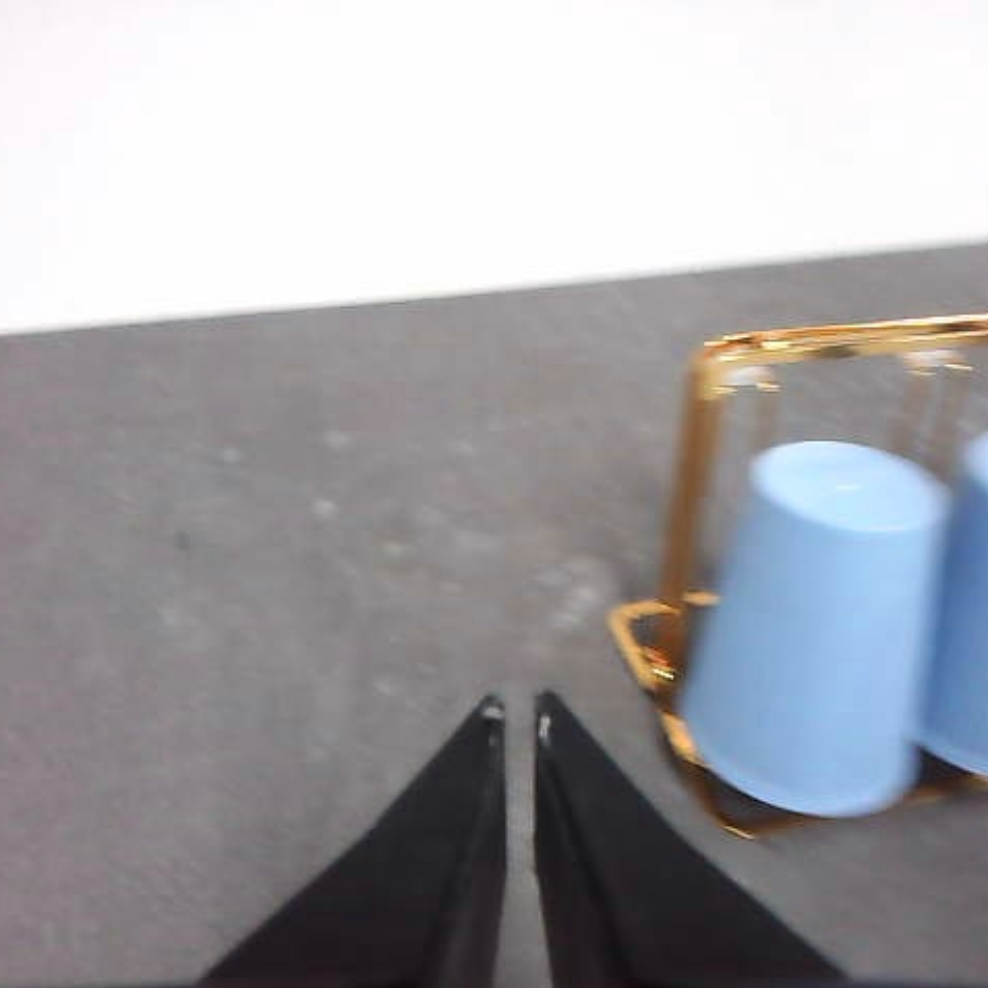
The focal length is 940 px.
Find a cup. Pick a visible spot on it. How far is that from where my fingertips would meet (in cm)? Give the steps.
Where the fingertips would meet: pixel (528, 723), depth ≈ 12.3 cm
Cup: pixel (806, 661), depth ≈ 30.3 cm
Forward = object depth - fingertip depth = 30.3 - 12.3 = 18.0 cm
Right of the fingertips ≈ 9.1 cm
Down from the fingertips ≈ 2.3 cm
Distance = √(forward² + right² + down²) = √(18.0² + 9.1² + 2.3²) = 20.3 cm
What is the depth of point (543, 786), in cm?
10.0
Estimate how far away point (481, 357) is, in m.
0.697
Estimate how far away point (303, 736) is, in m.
0.404
